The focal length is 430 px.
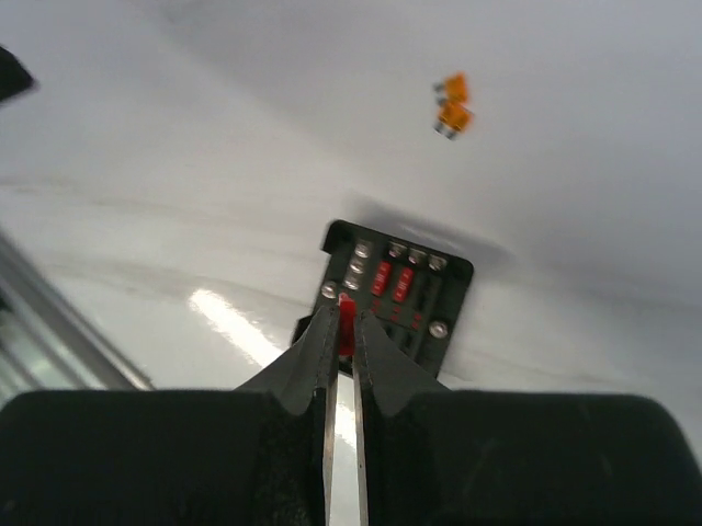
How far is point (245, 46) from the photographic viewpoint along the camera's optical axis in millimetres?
310

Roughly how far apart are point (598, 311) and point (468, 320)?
73mm

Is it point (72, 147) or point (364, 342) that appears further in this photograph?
point (72, 147)

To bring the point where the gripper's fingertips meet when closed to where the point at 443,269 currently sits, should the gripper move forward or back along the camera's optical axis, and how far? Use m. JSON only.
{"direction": "forward", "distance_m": 0.096}

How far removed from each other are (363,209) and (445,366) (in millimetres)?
113

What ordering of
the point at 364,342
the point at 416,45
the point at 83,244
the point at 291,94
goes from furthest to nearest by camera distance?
1. the point at 83,244
2. the point at 291,94
3. the point at 416,45
4. the point at 364,342

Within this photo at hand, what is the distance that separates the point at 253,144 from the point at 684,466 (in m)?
0.31

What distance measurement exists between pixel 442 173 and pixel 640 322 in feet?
0.47

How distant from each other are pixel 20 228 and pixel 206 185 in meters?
0.18

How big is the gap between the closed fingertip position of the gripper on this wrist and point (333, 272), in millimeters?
118

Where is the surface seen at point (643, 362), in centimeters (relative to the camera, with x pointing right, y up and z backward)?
(16.2, -5.4, -23.9)

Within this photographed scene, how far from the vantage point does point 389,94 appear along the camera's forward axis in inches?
11.07

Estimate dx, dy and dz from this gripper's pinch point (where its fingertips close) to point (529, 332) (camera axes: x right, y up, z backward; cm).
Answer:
(10.9, -2.2, -10.6)

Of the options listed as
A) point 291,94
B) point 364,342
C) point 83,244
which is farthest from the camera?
point 83,244

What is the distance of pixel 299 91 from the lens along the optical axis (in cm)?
29.8

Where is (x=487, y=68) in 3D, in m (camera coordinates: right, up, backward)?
(0.083, 0.123, -0.266)

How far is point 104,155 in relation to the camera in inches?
13.40

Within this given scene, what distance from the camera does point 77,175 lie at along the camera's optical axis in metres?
0.35

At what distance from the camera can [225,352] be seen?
1.001ft

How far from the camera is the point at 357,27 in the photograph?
0.29 m

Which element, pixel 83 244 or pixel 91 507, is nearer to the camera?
pixel 91 507

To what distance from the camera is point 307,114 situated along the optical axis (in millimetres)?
296

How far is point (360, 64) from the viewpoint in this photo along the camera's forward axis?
287 mm

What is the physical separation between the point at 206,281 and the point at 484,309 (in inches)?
7.59

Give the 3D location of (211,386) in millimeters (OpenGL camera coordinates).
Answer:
(-102, -86, -307)

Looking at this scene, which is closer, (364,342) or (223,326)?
(364,342)

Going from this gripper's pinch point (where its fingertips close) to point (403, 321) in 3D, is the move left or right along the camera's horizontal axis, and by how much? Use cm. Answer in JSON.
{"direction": "right", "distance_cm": 3.4}
